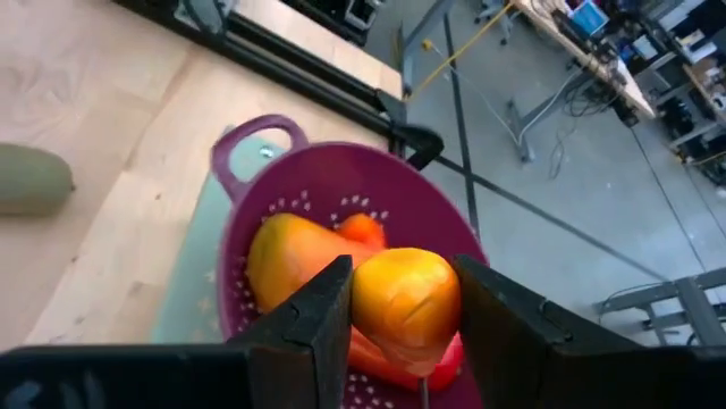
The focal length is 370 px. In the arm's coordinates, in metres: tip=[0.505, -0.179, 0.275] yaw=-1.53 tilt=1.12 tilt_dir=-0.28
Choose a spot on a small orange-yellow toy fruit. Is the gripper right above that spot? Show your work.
Small orange-yellow toy fruit: at (406, 298)
Going straight down, the gripper lands at: (400, 267)
Error right in the image: about -0.008 m
Error up in the image: about -0.016 m
Image right, in the arm's axes = (cos(yaw), sin(yaw)) = (cos(-1.53), sin(-1.53)) = (0.041, -0.999)
Image up, in the arm's axes = (-sin(yaw), cos(yaw)) = (0.999, 0.041)
Move = error right * image right + error up * image up = -0.008 * (0.041, -0.999) + (-0.016) * (0.999, 0.041) = (-0.016, 0.007) m
Goal = tip + move = (0.505, -0.179) + (-0.016, 0.007) = (0.489, -0.172) m
Length of the move = sqrt((-0.016)^2 + 0.007^2) = 0.017 m
Lined up (within 0.02 m)? 0.017 < 0.02, so yes
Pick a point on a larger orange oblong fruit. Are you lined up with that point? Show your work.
Larger orange oblong fruit: at (284, 261)
Going straight down, the gripper lands at: (400, 267)
Error right in the image: about -0.014 m
Error up in the image: about 0.028 m
Image right, in the arm's axes = (cos(yaw), sin(yaw)) = (cos(-1.53), sin(-1.53)) = (0.041, -0.999)
Image up, in the arm's axes = (-sin(yaw), cos(yaw)) = (0.999, 0.041)
Move = error right * image right + error up * image up = -0.014 * (0.041, -0.999) + 0.028 * (0.999, 0.041) = (0.027, 0.015) m
Goal = tip + move = (0.505, -0.179) + (0.027, 0.015) = (0.532, -0.164) m
Length of the move = sqrt(0.027^2 + 0.015^2) = 0.031 m
Lined up (within 0.02 m)? 0.031 >= 0.02, so no
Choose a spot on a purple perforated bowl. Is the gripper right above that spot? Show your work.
Purple perforated bowl: at (448, 245)
Going straight down, the gripper lands at: (400, 267)
Error right in the image: about 0.085 m
Error up in the image: about 0.066 m
Image right, in the arm's axes = (cos(yaw), sin(yaw)) = (cos(-1.53), sin(-1.53)) = (0.041, -0.999)
Image up, in the arm's axes = (-sin(yaw), cos(yaw)) = (0.999, 0.041)
Move = error right * image right + error up * image up = 0.085 * (0.041, -0.999) + 0.066 * (0.999, 0.041) = (0.069, -0.082) m
Goal = tip + move = (0.505, -0.179) + (0.069, -0.082) = (0.574, -0.261) m
Length of the move = sqrt(0.069^2 + (-0.082)^2) = 0.107 m
Lined up (within 0.02 m)? 0.107 >= 0.02, so no
